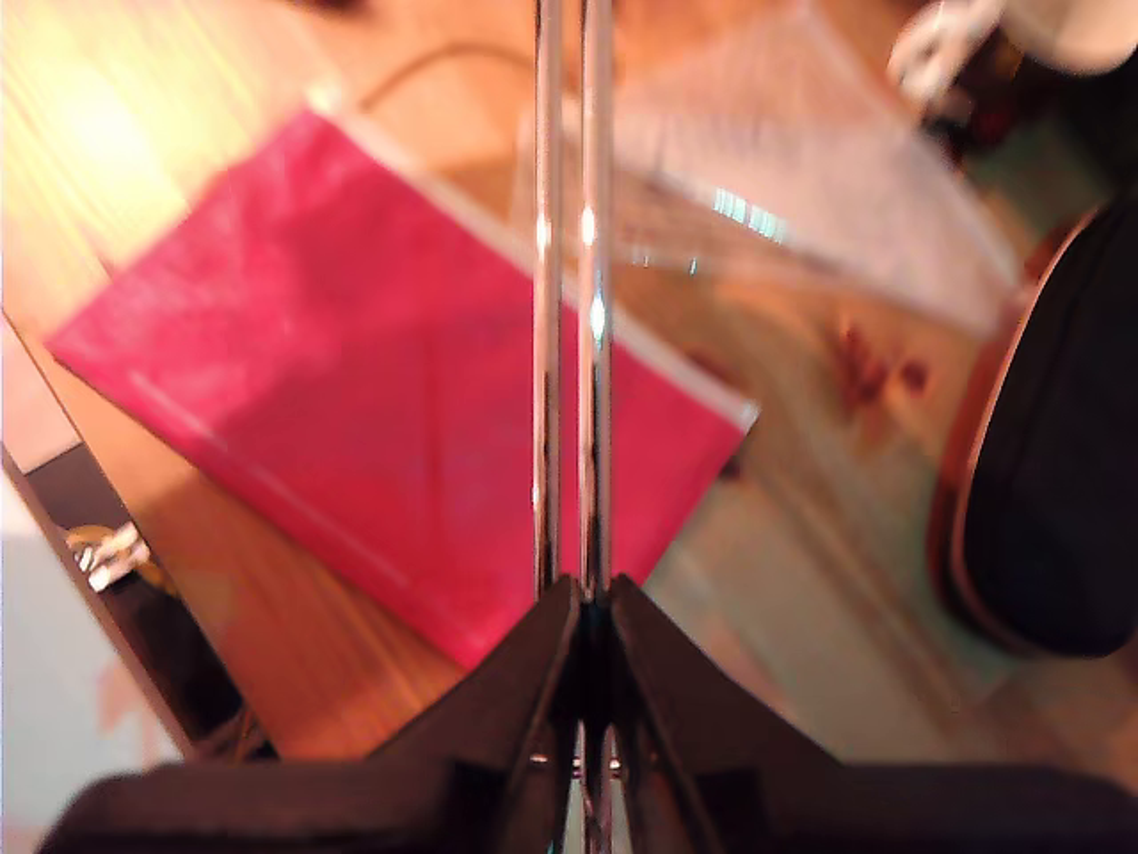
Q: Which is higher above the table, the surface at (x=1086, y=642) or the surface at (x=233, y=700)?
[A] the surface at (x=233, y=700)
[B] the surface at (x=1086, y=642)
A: [B]
